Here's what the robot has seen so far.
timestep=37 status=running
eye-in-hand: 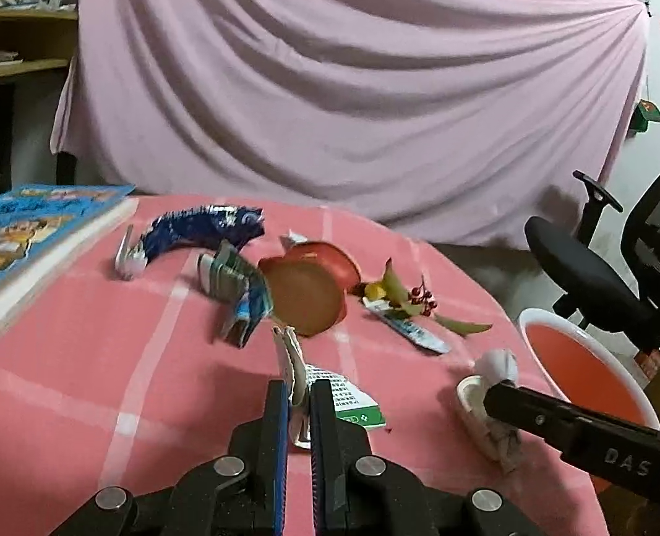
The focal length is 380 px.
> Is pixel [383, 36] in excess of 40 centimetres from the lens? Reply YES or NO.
YES
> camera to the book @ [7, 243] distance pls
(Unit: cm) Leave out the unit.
17.4
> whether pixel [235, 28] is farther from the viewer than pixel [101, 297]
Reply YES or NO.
YES
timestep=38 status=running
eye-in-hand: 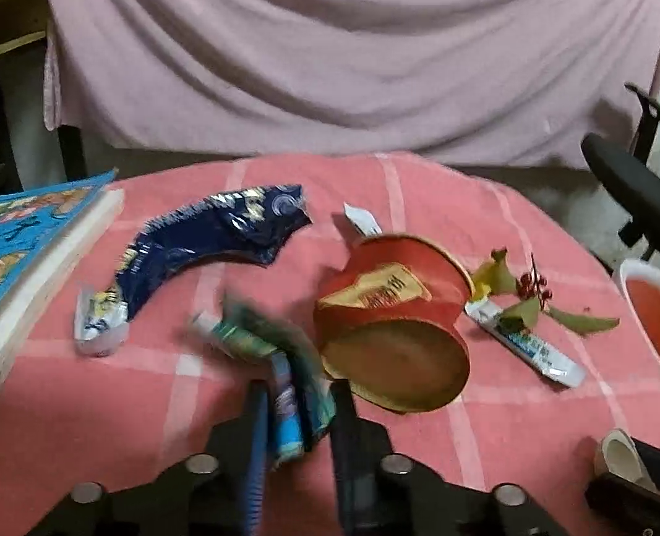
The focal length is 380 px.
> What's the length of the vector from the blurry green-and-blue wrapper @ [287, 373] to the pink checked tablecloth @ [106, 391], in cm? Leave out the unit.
6.8
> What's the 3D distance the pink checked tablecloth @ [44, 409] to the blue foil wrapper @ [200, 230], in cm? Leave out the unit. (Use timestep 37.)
17.4
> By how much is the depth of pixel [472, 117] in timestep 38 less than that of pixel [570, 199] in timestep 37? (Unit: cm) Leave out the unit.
24.3
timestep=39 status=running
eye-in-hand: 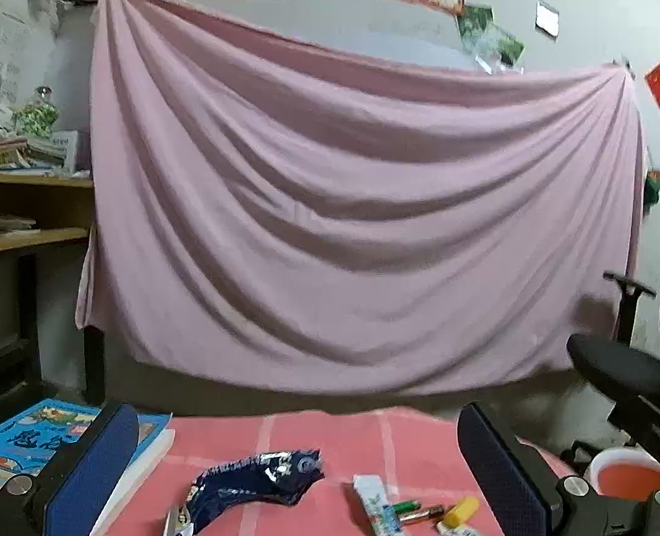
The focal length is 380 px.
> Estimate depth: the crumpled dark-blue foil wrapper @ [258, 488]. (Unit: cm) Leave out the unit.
21.0
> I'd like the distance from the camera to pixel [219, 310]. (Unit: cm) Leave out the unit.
95.3
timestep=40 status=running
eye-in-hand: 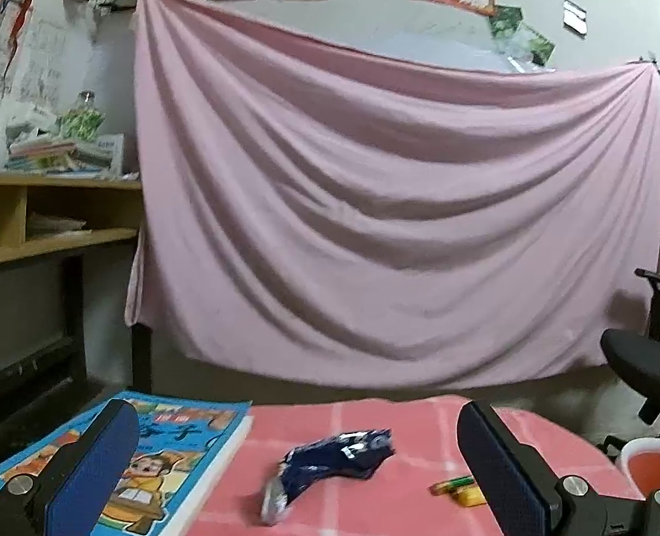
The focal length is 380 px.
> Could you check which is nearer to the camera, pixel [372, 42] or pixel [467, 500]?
pixel [467, 500]
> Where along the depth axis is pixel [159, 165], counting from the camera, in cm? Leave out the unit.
92.7
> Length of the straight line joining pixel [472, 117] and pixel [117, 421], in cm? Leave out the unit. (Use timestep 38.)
102.6
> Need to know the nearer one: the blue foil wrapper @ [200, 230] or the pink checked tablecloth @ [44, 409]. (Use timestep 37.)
pink checked tablecloth
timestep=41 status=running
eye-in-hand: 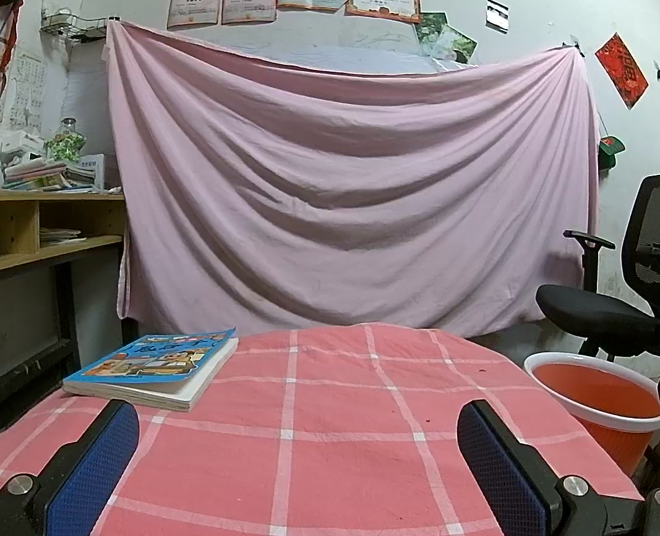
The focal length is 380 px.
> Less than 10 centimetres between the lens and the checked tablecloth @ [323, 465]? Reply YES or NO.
NO
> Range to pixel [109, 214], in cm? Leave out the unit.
104.7
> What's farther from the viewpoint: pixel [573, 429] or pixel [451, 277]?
pixel [451, 277]
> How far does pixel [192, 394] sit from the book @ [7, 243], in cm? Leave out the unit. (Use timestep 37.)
15.8
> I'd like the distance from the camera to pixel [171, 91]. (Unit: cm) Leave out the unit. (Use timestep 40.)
91.7
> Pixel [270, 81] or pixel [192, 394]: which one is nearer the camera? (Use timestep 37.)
pixel [192, 394]
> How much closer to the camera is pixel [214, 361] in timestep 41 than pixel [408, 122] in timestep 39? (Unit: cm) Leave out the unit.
58.0
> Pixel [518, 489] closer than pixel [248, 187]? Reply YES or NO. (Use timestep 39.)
YES
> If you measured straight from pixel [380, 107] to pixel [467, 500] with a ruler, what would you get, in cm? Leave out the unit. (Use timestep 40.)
95.6
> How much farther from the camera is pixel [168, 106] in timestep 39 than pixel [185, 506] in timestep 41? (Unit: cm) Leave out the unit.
71.1
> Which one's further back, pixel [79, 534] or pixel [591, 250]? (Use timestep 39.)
pixel [591, 250]
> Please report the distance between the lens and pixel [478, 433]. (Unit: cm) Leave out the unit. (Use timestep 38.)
12.8
